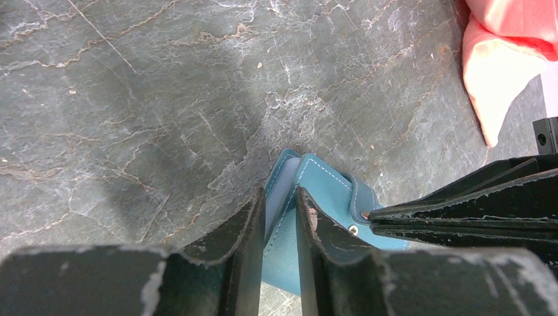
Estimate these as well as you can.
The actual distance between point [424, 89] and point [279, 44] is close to 16 cm.
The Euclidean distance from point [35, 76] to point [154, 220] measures 8 cm.
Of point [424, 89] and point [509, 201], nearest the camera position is point [509, 201].
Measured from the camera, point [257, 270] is 11 cm away.
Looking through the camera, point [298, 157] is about 18 cm away.
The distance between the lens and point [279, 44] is 18 cm.
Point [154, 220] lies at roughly 14 cm from the camera.
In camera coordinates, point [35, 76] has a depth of 12 cm.
